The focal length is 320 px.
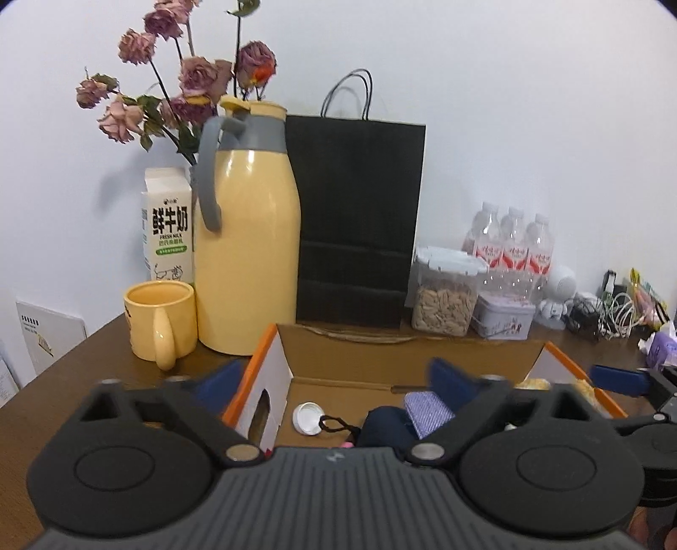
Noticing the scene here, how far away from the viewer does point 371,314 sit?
1.658 ft

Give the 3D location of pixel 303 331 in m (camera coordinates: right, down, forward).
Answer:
(-0.033, 0.050, 0.321)

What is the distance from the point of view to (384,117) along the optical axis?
0.521m

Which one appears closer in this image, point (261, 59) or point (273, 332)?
point (273, 332)

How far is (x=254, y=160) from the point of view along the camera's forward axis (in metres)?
0.334

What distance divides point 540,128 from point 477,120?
0.511 feet

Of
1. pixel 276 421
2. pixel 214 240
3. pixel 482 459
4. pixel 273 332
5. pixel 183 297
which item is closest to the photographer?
pixel 482 459

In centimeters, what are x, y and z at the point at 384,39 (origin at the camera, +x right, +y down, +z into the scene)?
(9.3, -46.7, 46.8)

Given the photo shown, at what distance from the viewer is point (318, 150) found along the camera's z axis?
0.452m

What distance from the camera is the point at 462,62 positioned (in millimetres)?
472

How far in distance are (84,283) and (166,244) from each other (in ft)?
1.542

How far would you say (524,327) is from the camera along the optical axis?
19.17 inches

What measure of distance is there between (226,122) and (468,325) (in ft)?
1.493

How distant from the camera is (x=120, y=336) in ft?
1.218

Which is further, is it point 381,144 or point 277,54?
point 277,54

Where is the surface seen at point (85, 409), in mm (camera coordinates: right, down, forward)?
(-73, 37, 65)

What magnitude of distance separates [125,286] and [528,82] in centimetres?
101.9

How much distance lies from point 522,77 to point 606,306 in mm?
547

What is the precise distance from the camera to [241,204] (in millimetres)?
329

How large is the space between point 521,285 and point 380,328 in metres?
0.306

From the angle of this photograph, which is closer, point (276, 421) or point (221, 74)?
point (276, 421)

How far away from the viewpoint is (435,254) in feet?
1.629

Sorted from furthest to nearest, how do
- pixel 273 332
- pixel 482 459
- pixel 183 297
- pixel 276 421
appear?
pixel 183 297, pixel 273 332, pixel 276 421, pixel 482 459
